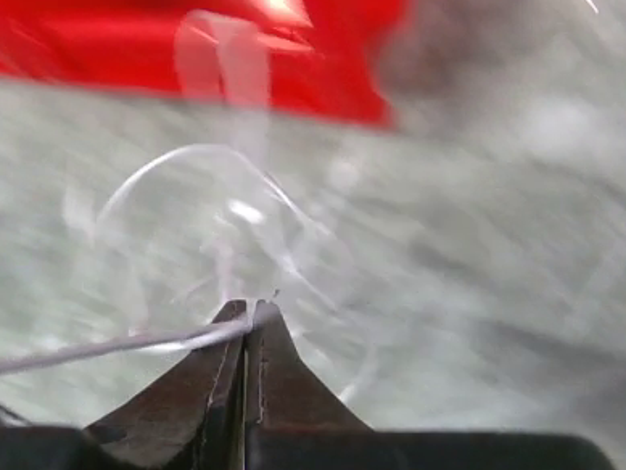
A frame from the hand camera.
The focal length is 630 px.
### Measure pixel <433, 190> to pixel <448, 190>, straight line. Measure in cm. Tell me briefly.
About 0.4 cm apart.

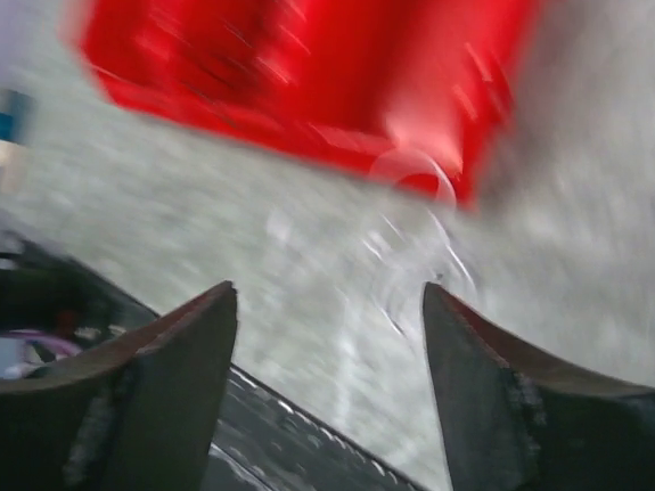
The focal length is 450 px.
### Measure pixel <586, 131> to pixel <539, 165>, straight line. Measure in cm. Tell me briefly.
About 3.0 cm apart.

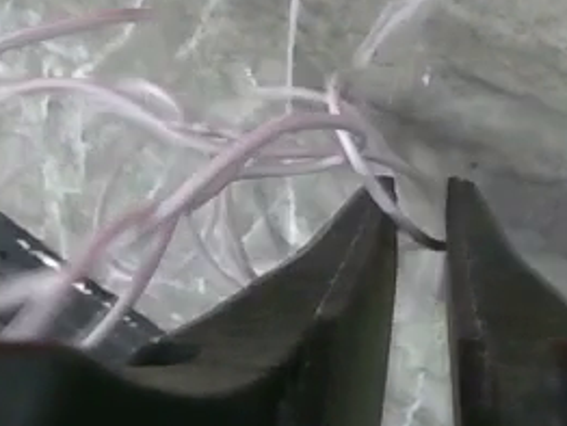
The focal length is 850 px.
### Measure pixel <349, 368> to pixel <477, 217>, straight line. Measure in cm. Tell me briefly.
About 3.7 cm apart.

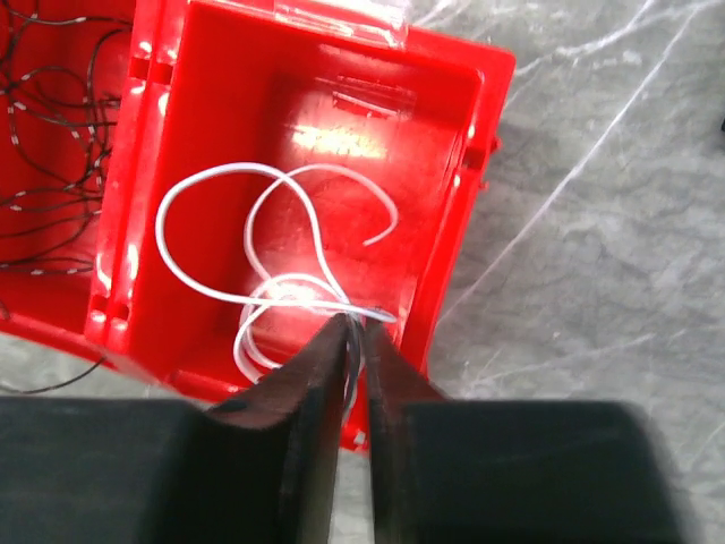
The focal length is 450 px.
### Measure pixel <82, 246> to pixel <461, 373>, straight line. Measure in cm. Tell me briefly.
About 22.3 cm apart.

